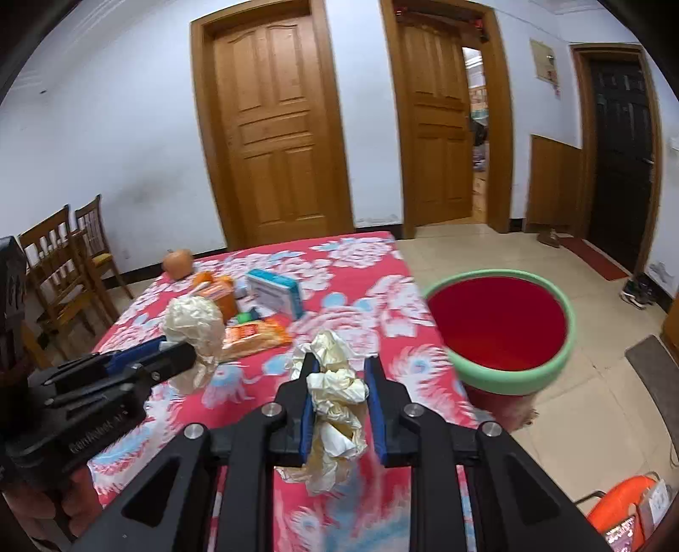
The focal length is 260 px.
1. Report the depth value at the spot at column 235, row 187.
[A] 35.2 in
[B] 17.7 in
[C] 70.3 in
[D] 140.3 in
[C] 70.3 in
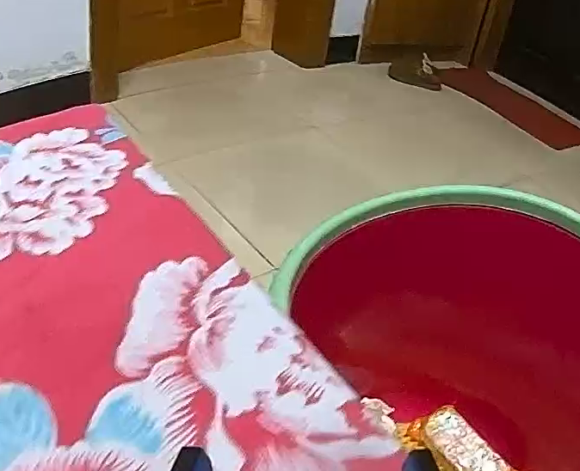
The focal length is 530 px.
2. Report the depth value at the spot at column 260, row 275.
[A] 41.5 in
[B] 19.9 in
[A] 41.5 in
